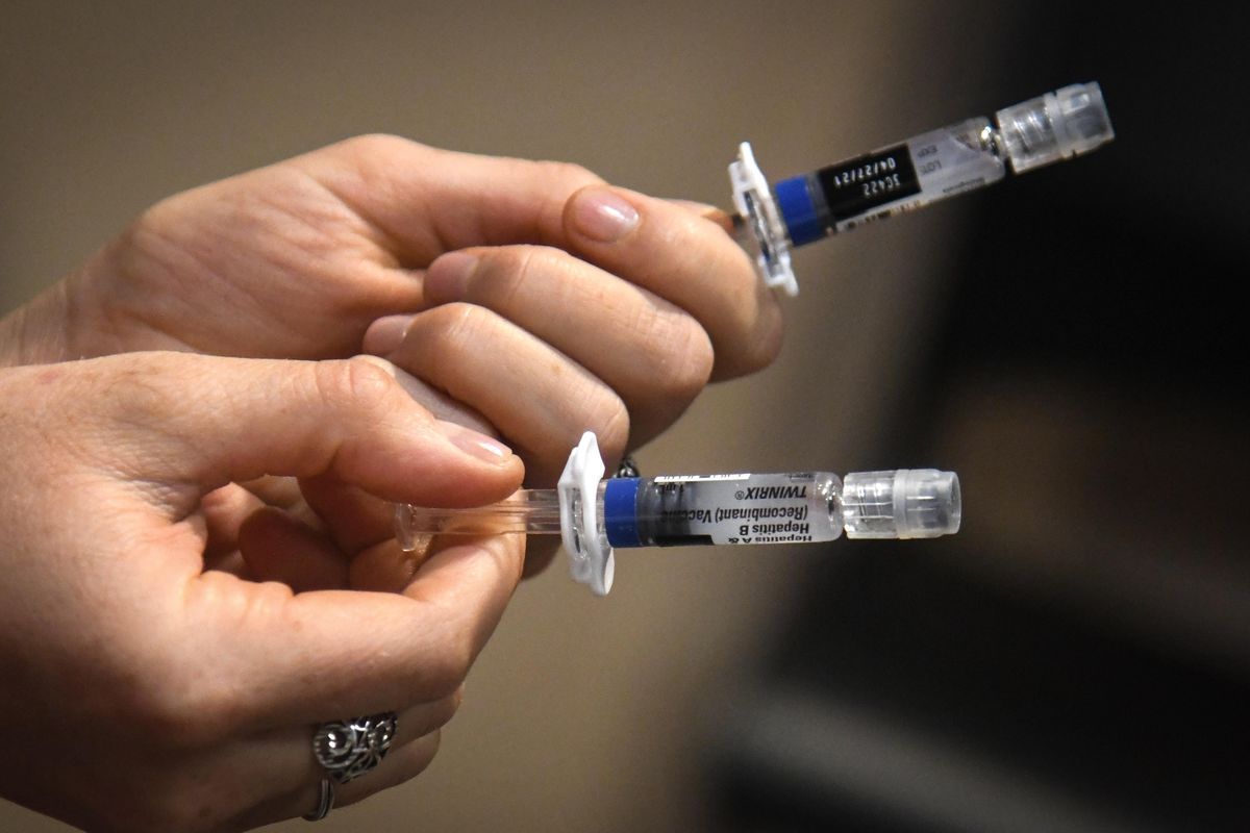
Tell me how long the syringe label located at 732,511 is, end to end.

2.5cm

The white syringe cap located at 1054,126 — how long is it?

1.6cm

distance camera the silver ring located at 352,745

22.5cm

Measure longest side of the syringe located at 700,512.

7.4cm

